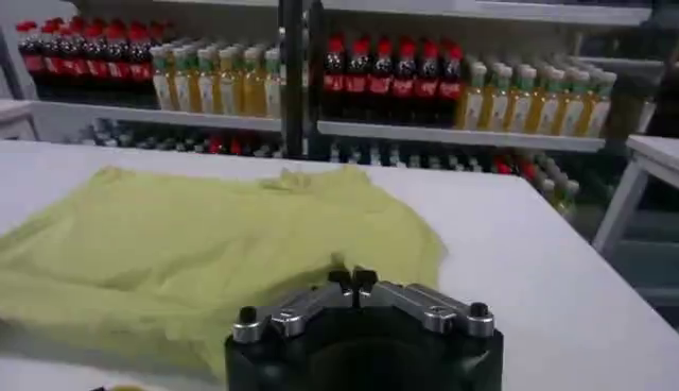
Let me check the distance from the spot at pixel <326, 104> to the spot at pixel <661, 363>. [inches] 38.6 inches
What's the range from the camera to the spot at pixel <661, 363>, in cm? 29.9 centimetres
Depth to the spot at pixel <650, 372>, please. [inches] 11.5 inches
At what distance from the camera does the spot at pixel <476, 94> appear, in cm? 104.4 centimetres
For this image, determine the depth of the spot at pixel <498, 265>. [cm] 41.0 centimetres
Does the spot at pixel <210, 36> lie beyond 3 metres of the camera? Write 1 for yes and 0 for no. 0
